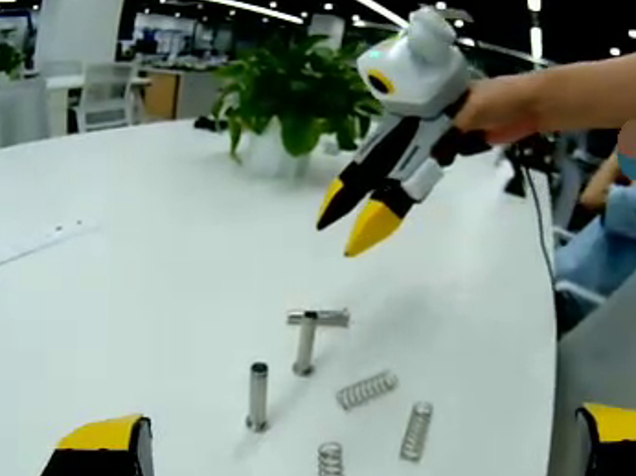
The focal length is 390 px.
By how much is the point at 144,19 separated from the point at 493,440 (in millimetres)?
6939

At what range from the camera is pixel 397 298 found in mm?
442

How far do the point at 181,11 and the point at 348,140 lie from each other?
253.13 inches

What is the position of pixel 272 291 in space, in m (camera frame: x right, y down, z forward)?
(-0.049, 0.058, 0.420)

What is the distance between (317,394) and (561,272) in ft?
3.623

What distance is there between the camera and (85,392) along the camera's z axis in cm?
24.4

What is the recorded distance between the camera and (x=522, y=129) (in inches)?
11.72

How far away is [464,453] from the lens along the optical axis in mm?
247

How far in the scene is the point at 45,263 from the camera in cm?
37.9

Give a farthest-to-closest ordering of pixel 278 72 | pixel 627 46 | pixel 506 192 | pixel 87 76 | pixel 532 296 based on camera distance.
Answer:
pixel 627 46, pixel 87 76, pixel 506 192, pixel 278 72, pixel 532 296

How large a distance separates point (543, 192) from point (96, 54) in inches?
230.44

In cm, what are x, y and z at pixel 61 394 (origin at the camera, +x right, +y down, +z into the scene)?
(-20.1, 11.8, 23.5)

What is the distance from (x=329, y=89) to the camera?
2.280 ft

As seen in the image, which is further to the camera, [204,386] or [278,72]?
[278,72]

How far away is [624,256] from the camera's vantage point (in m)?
0.892

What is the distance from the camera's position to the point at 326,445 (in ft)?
0.809

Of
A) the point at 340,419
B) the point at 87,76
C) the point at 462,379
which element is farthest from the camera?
the point at 87,76

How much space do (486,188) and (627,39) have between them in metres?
5.380

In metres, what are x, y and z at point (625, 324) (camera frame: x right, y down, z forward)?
(0.317, 0.092, 0.304)

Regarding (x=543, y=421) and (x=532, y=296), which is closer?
(x=543, y=421)

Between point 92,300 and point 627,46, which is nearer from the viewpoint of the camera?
point 92,300

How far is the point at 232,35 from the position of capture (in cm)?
585.8

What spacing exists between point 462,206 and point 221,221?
20.87 inches
